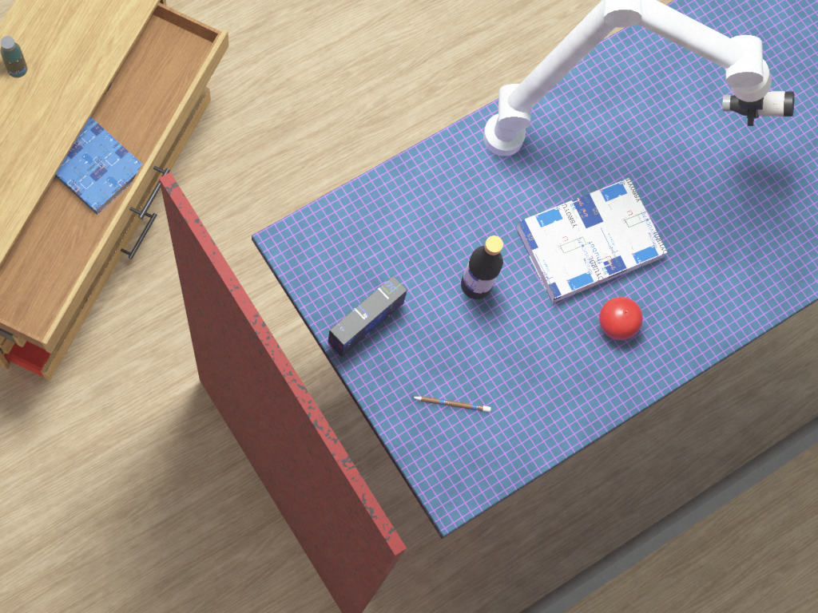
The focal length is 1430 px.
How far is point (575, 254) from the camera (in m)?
2.72
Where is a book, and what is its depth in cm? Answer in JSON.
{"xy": [590, 240], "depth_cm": 273.1}
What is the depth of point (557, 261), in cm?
271.2
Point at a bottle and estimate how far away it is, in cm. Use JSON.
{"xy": [482, 269], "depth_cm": 256.5}
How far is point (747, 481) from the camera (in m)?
2.47
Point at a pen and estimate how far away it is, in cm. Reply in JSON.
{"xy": [453, 403], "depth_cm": 263.8}
